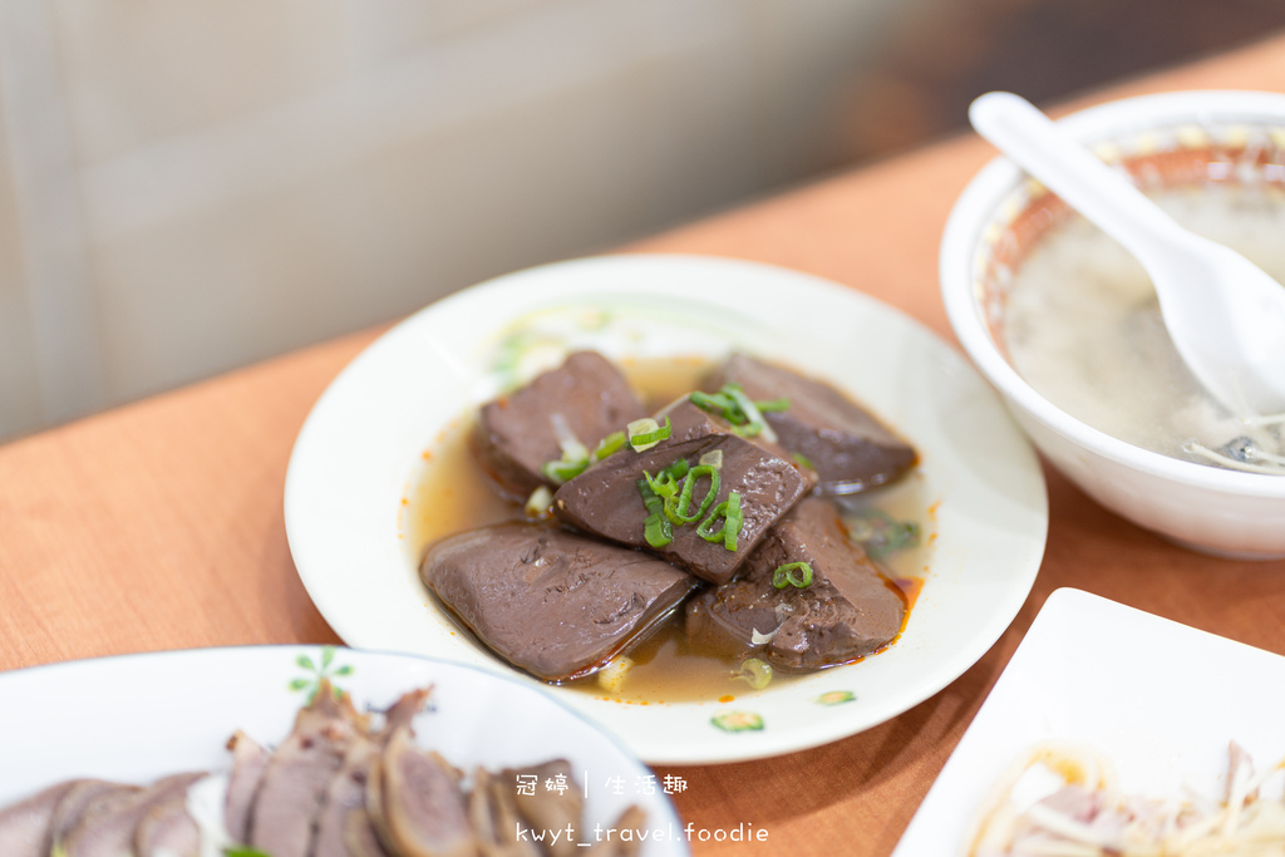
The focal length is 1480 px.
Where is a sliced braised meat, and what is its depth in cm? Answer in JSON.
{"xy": [551, 595], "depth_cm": 37.9}
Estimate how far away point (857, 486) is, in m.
0.431
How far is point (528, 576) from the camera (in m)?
0.384
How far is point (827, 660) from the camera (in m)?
0.370
